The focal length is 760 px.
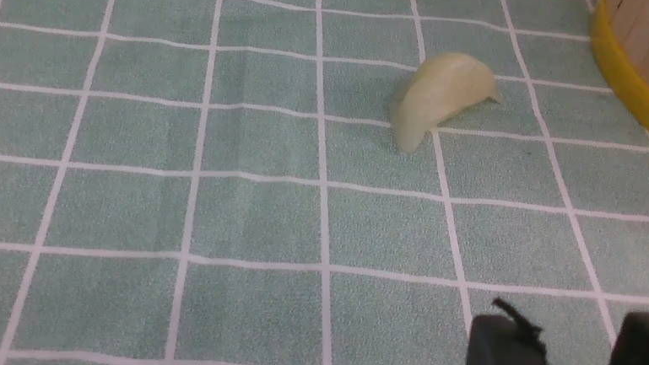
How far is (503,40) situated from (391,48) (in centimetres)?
6.1

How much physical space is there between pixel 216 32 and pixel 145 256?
137 millimetres

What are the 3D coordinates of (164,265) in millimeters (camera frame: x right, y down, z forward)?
(-52, 27, 245)

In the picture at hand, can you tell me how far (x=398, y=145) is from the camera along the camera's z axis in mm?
310

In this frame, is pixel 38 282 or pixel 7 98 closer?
pixel 38 282

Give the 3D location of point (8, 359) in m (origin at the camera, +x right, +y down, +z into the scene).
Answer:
(-0.089, 0.050, 0.212)

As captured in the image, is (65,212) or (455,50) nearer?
(65,212)

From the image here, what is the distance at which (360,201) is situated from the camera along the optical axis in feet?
0.931

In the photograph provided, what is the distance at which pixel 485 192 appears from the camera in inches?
11.82

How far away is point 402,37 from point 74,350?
22.2 centimetres

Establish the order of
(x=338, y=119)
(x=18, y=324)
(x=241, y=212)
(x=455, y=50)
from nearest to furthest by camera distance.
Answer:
1. (x=18, y=324)
2. (x=241, y=212)
3. (x=338, y=119)
4. (x=455, y=50)

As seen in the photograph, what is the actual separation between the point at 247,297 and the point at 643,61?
0.689 feet

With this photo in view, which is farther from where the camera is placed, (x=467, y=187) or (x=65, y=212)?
(x=467, y=187)

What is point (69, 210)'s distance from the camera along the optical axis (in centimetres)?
25.5

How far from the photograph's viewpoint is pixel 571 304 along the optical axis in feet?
0.875

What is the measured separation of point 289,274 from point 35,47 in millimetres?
155

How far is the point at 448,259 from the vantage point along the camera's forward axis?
271 millimetres

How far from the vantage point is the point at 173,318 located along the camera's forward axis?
9.12 inches

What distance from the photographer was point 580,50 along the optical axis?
1.275ft

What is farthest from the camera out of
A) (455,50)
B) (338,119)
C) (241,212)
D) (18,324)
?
(455,50)

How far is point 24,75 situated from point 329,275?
0.493 feet

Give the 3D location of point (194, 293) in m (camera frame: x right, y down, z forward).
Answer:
(-0.041, 0.035, 0.239)

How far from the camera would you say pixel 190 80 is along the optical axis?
0.318 meters
